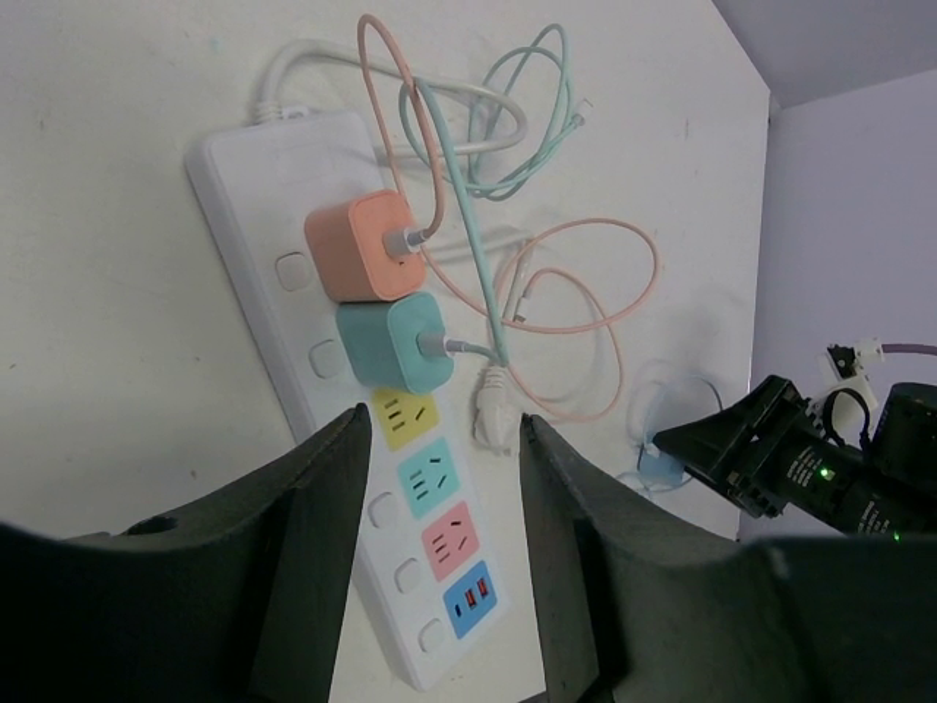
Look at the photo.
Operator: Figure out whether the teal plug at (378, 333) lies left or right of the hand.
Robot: left
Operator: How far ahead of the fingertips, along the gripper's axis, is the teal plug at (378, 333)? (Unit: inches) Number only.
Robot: 3.1
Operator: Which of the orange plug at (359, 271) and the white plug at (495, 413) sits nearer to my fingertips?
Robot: orange plug
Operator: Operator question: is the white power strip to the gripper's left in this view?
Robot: yes
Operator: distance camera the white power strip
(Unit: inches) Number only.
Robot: 12.2
